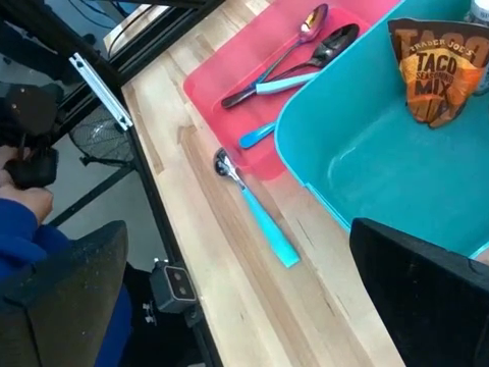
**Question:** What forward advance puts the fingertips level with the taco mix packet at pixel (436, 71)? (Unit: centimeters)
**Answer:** 22.1

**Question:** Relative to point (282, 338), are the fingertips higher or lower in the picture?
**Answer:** higher

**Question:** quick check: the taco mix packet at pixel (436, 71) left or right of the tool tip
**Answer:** right

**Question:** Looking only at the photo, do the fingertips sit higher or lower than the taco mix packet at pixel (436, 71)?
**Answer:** lower

